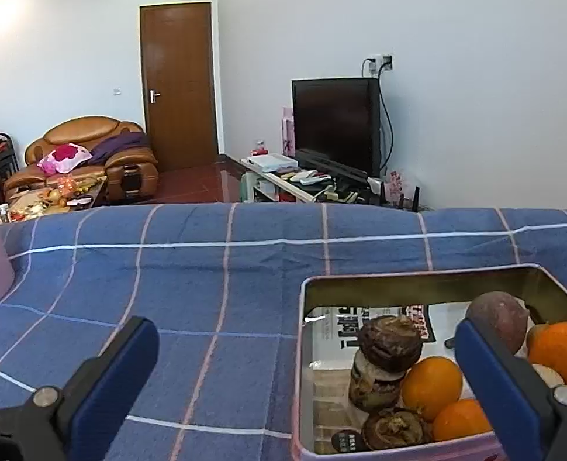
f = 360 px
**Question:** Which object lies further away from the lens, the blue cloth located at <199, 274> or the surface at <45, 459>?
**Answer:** Looks like the blue cloth located at <199, 274>.

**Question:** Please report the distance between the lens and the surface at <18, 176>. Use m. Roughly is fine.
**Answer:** 2.6 m from the camera.

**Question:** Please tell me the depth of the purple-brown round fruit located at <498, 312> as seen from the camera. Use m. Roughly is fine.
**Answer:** I'd estimate 0.2 m.

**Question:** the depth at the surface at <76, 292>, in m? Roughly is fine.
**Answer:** 0.3 m, roughly.

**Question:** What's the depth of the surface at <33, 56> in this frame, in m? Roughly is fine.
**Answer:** 3.0 m from the camera.

